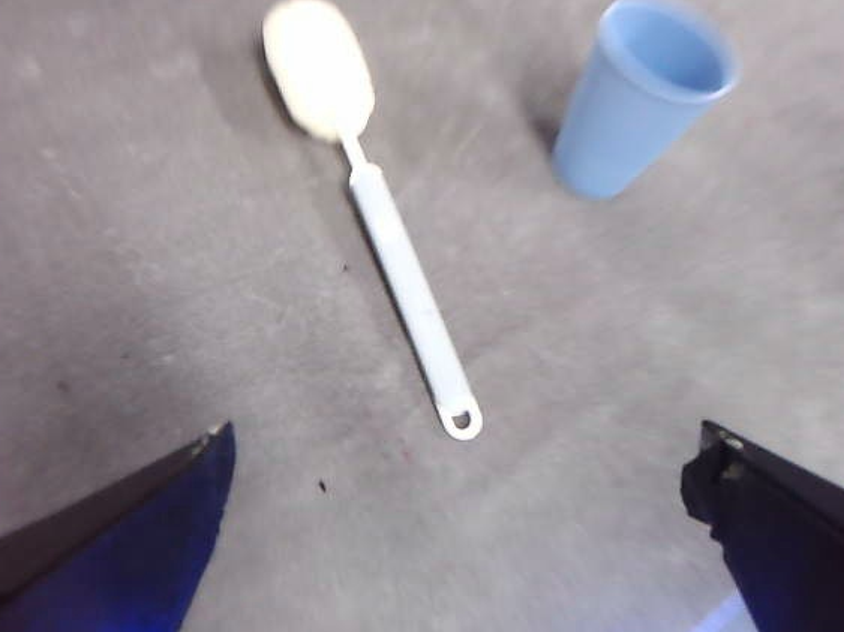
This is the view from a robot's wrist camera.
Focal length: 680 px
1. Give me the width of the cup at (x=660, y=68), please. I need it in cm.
6.8 centimeters
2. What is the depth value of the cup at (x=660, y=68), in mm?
422 millimeters
